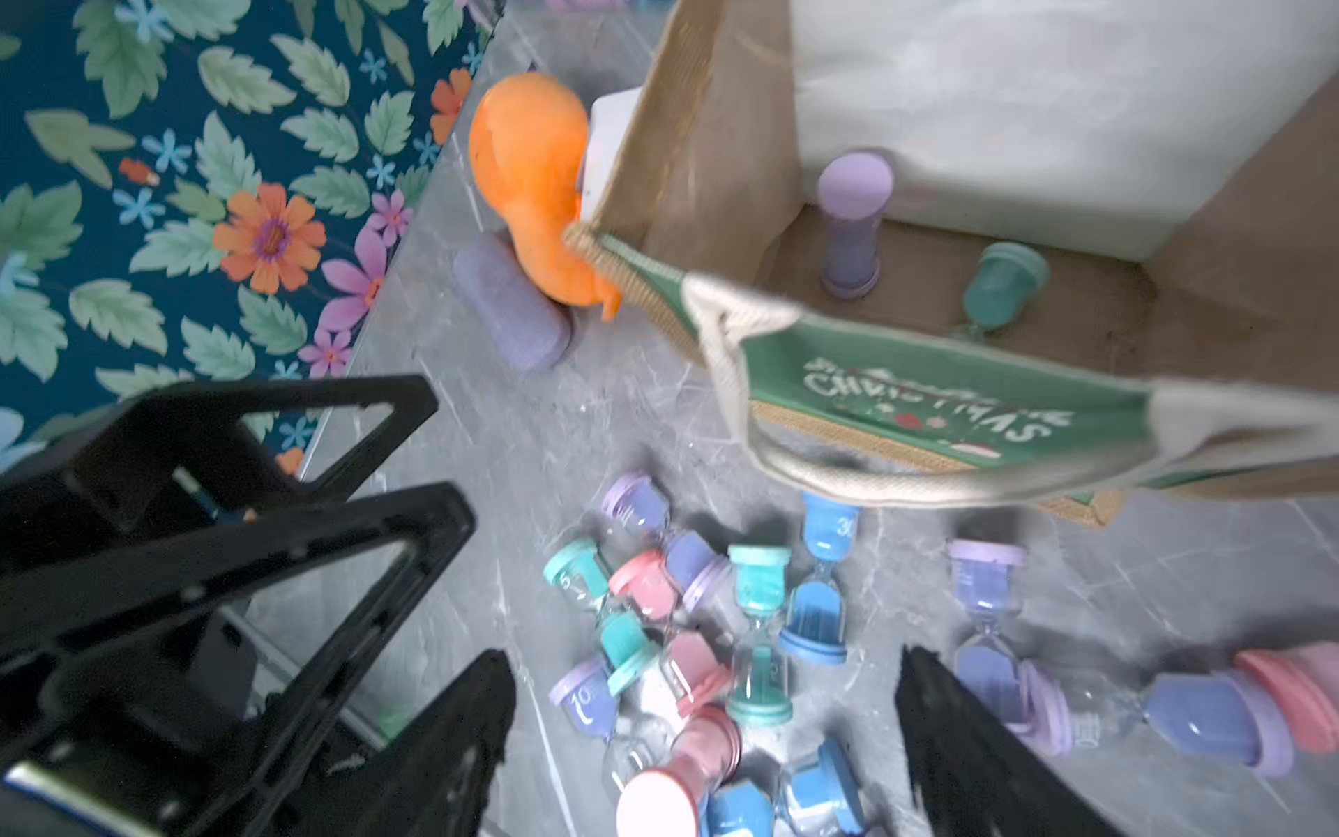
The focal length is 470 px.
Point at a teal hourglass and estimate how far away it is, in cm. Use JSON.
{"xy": [1003, 284], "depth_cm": 30.7}
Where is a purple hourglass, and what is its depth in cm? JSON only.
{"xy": [855, 225], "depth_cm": 27.8}
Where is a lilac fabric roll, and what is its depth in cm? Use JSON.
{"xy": [511, 305], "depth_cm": 42.0}
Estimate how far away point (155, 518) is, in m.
0.144
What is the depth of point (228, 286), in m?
0.481
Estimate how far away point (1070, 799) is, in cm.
6.4
